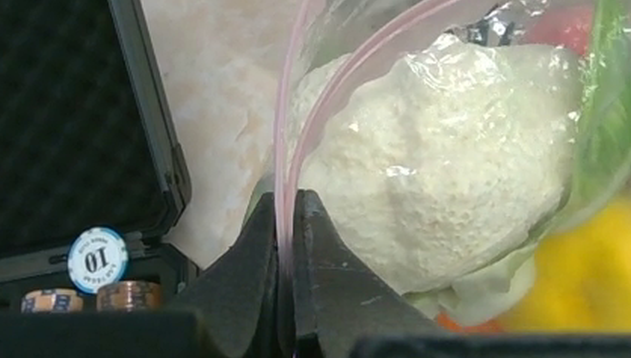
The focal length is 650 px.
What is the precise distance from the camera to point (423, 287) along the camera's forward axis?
0.534 ft

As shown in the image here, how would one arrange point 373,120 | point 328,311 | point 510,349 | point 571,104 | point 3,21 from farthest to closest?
point 3,21 > point 571,104 > point 373,120 > point 328,311 > point 510,349

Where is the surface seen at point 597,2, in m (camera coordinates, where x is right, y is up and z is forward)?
(0.081, 0.051, 0.187)

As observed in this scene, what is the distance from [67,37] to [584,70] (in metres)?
0.320

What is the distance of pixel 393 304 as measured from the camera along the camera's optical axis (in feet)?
0.291

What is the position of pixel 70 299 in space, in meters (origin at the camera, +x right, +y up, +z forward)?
(-0.147, -0.072, 0.391)

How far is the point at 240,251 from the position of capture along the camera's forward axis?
0.105 meters

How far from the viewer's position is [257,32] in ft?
1.691

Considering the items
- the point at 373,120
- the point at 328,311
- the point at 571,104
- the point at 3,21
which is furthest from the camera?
the point at 3,21

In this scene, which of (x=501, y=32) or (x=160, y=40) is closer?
(x=501, y=32)

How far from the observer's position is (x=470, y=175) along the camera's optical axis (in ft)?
0.529

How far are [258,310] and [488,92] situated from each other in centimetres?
10.4

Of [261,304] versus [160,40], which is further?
[160,40]

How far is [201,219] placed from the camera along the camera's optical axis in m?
0.462

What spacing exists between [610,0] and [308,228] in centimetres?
12.7

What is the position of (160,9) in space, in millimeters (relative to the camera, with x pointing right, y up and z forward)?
(-135, 147, 552)

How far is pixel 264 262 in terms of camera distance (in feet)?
0.335

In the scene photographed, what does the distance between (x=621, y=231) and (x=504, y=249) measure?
0.176 feet

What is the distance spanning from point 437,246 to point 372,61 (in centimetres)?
4.7

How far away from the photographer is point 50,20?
15.55 inches

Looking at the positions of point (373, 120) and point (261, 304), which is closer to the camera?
point (261, 304)

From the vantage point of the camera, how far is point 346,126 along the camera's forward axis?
0.157m

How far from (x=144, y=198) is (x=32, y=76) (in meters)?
0.107
